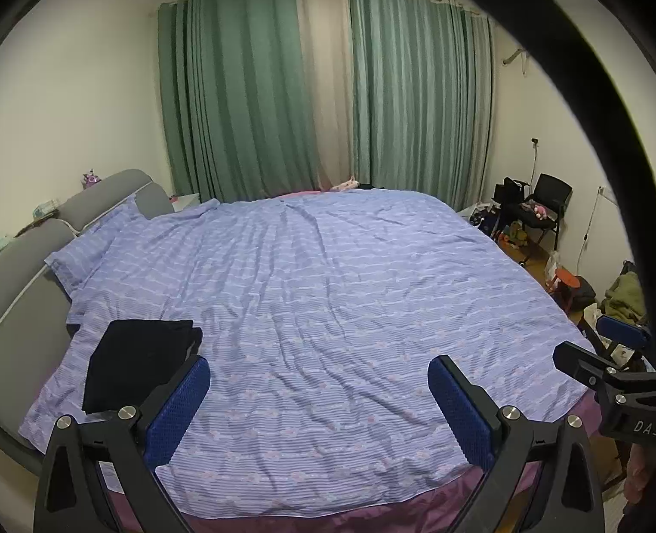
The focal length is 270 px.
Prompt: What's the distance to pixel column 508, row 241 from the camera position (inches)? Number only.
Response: 90.0

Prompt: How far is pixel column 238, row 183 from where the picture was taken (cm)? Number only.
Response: 239.2

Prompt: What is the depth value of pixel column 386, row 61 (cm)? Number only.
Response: 183.1

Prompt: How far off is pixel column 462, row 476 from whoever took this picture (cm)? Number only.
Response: 36.7

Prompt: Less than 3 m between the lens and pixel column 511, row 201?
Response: yes

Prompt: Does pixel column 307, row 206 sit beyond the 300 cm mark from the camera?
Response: no

